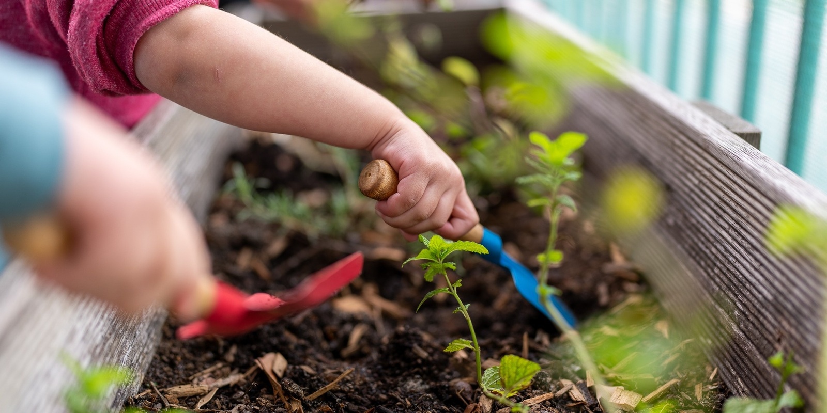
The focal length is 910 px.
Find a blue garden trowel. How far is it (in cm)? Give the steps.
Position in the image: (521, 275)
Endpoints: (366, 168), (576, 321)
Span in pixels = √((576 - 366)² + (321 - 168)²) = 260 px
Physical span ≈ 15.9 cm
Distance = focal length · physical span / span in pixels = 910 · 15.9 / 260 = 55.6 cm
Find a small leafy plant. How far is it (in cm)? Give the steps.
Position in the image: (554, 206)
Endpoints: (544, 134), (599, 395)
Span in pixels = √((599 - 544)² + (395 - 134)²) = 267 px
Physical span ≈ 16.3 cm
Distance = focal length · physical span / span in pixels = 910 · 16.3 / 267 = 55.6 cm
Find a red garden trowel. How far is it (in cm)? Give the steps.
Position in the image: (271, 306)
Endpoints: (176, 334), (362, 268)
Span in pixels = √((362 - 176)² + (334 - 268)²) = 197 px
Physical span ≈ 11.4 cm
Distance = focal length · physical span / span in pixels = 910 · 11.4 / 197 = 52.7 cm
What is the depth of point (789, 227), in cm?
44.2
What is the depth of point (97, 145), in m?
0.346
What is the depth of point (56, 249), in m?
0.351
